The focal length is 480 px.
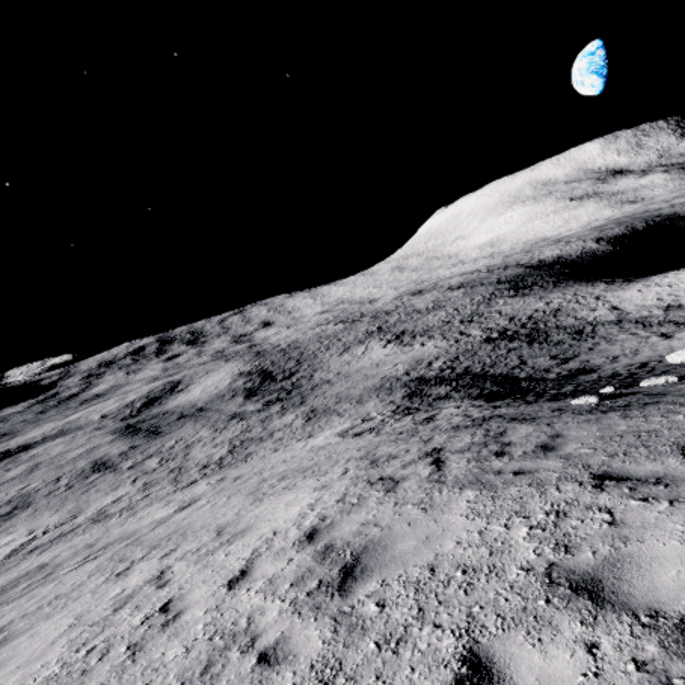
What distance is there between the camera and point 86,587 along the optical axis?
32.1ft

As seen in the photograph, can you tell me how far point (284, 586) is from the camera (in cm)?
581

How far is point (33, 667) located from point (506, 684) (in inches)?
249

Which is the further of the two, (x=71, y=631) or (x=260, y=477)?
(x=260, y=477)

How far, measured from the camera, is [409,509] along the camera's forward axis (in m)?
6.84

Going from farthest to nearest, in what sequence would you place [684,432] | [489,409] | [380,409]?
[380,409], [489,409], [684,432]

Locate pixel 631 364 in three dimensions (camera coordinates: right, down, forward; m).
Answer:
(13.44, 1.01, 23.45)

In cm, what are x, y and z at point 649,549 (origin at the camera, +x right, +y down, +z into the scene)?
(239, 162, 400)

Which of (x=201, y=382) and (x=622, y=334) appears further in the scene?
(x=201, y=382)

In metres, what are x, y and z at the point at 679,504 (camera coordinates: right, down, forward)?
(2.99, 1.44, 4.55)

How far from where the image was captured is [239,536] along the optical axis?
353 inches

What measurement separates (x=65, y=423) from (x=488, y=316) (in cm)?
6563

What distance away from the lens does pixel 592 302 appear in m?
49.6

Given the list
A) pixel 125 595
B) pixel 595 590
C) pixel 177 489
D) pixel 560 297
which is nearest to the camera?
pixel 595 590

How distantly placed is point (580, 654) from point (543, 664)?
0.23 meters

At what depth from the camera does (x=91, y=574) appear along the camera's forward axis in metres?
11.0

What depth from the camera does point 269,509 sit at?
1031cm

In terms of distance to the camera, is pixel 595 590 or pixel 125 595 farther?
pixel 125 595

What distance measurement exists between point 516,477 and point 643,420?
2.78 m

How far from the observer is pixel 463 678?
3351 millimetres

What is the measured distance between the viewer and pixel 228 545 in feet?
28.2

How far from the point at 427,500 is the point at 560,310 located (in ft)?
160

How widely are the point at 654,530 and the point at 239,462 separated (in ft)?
74.3
